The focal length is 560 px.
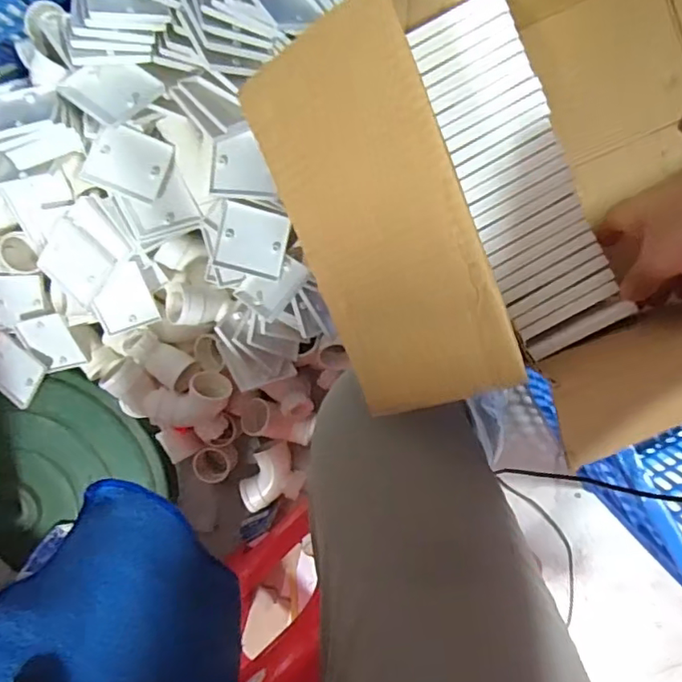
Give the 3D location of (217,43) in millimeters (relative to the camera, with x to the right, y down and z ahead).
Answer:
(-132, -326, 680)

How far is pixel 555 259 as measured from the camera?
39.1 cm

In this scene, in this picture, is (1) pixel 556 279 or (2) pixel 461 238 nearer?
(2) pixel 461 238

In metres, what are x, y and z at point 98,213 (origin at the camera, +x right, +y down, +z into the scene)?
(-0.292, -0.152, 0.751)

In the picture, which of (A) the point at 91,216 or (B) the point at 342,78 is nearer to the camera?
(B) the point at 342,78

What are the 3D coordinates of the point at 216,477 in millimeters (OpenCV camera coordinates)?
(-187, 213, 880)

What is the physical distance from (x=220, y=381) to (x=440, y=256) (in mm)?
548

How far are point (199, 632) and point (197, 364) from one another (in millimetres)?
533

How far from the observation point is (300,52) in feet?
1.082

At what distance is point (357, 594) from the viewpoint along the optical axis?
37.6 centimetres

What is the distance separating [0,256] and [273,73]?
2.075ft

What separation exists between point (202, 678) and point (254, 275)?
1.703 feet

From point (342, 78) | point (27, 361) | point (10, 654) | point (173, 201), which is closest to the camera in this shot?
point (10, 654)

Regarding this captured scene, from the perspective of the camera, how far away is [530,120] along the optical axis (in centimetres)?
38.5

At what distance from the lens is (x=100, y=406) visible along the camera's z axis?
91.4 centimetres

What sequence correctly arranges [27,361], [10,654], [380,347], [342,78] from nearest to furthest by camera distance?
[10,654] < [342,78] < [380,347] < [27,361]

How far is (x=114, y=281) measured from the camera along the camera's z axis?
2.630 feet

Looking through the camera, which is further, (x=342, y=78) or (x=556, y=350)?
(x=556, y=350)

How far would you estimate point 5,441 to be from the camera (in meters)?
0.925

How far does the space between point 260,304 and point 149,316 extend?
0.178m

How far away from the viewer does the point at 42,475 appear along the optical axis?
90.7 cm

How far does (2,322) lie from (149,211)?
0.325 meters

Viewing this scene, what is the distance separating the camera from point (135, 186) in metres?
0.744
